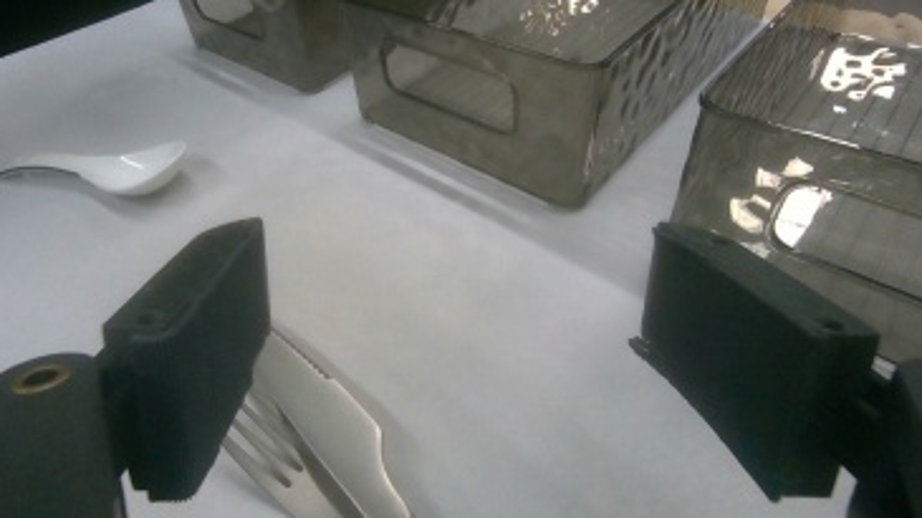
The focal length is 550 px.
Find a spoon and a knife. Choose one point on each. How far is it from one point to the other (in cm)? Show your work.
Spoon: at (132, 173), depth ≈ 30.4 cm
Knife: at (337, 428), depth ≈ 17.9 cm
Gap in the image plane ≈ 15.9 cm
Depth gap = 30.4 - 17.9 = 12.5 cm
Total distance = sqrt(gap in the image plane^2 + depth gap^2) = sqrt(15.9^2 + 12.5^2) = 20.2 cm
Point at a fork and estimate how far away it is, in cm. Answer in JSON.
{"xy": [266, 448], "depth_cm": 18.7}
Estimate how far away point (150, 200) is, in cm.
30.0
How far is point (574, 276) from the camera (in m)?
0.233
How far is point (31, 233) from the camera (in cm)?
28.8
